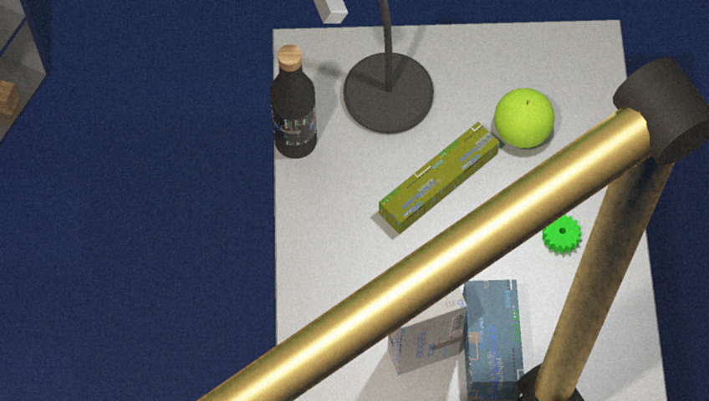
Which is the far one, the surface at (267, 154) or the box at (438, 177)? The surface at (267, 154).
Out of the surface at (504, 203) and the surface at (494, 281), which one is the farther away? The surface at (494, 281).
What distance is there between the surface at (519, 352) and the gear at (562, 235)? 21 cm.
